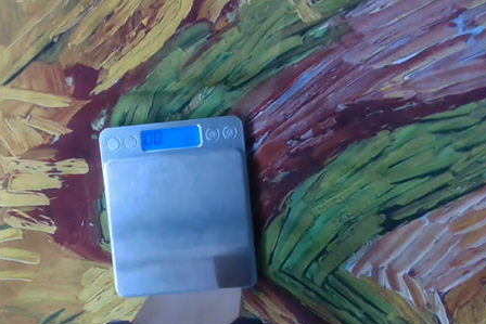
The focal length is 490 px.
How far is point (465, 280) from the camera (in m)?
0.344
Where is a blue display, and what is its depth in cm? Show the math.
Pixel: (171, 138)
Edge pixels: (141, 141), (200, 135)
Span in pixels = sqrt((200 - 141)^2 + (141 - 135)^2) = 59 px
True span: about 4.2 cm
Distance from the camera = focal length * true span / span in pixels = 490 * 4.2 / 59 = 34.9 cm
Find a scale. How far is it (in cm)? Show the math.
Pixel: (180, 223)
Edge pixels: (107, 214), (250, 200)
Span in pixels = sqrt((250 - 107)^2 + (214 - 200)^2) = 144 px
True span: about 10.0 cm
Distance from the camera = focal length * true span / span in pixels = 490 * 10.0 / 144 = 34.0 cm
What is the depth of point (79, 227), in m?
0.359
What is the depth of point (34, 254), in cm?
36.2
